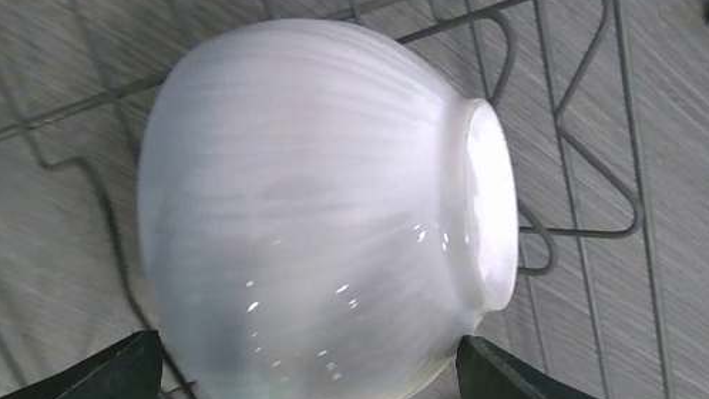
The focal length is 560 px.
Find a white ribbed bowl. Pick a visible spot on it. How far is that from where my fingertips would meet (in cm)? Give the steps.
Where the fingertips would meet: at (306, 346), depth: about 14.9 cm
White ribbed bowl: at (329, 204), depth: about 11.7 cm
Ahead = object depth - fingertip depth = 11.7 - 14.9 = -3.2 cm
Right of the fingertips: about 0.5 cm
Down from the fingertips: about -3.3 cm
Straight-line distance = sqrt(ahead^2 + right^2 + down^2) = sqrt((-3.2)^2 + 0.5^2 + (-3.3)^2) = 4.6 cm
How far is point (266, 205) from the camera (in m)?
0.117
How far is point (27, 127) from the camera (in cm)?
19.6
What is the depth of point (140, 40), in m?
0.199
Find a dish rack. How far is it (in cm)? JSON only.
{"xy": [493, 40], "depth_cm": 23.6}
